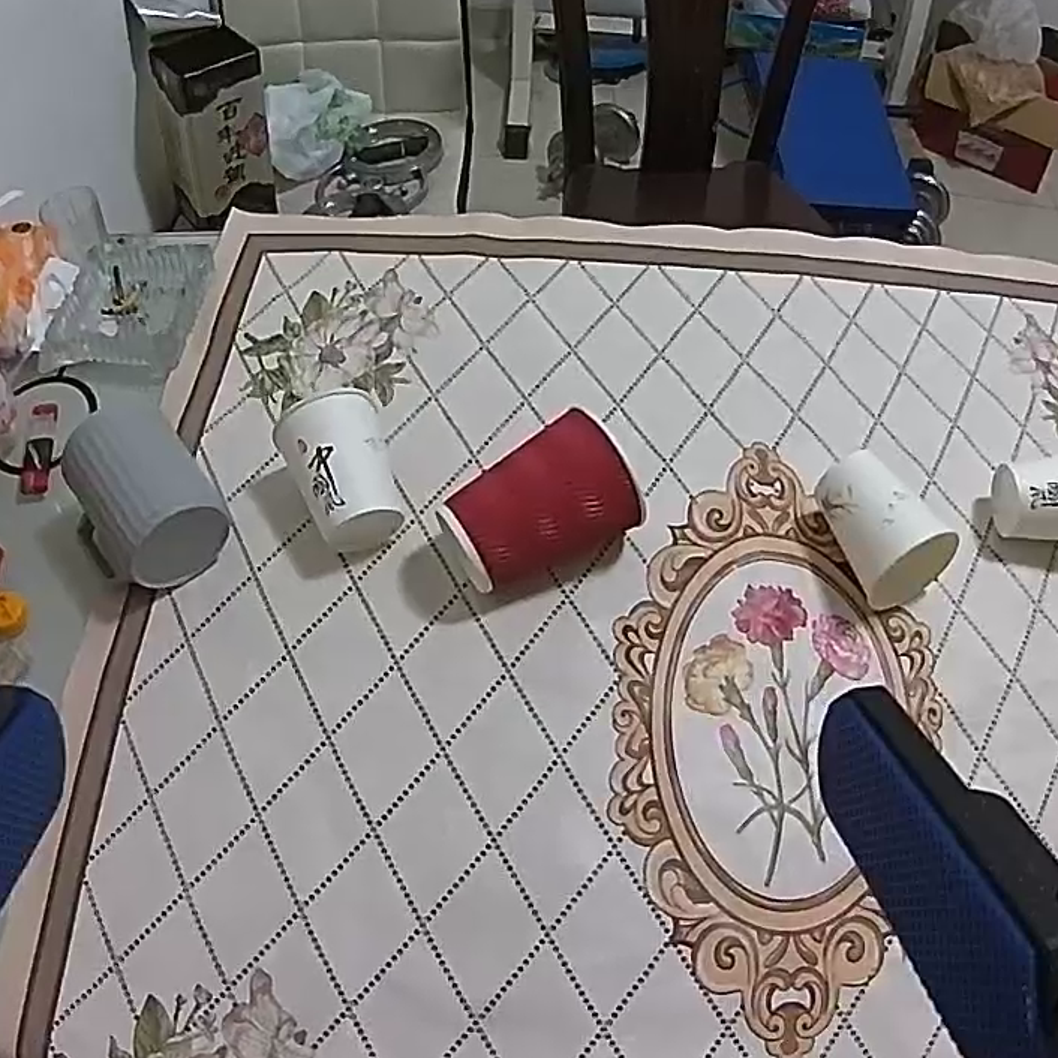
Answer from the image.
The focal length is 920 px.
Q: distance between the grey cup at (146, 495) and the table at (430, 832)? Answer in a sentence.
A straight line from the grey cup at (146, 495) to the table at (430, 832) would be 0.265 m long.
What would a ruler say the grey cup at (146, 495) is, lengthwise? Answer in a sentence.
End to end, the grey cup at (146, 495) spans about 0.128 m.
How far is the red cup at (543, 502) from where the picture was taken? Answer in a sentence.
In this image, the depth of the red cup at (543, 502) is roughly 0.542 m.
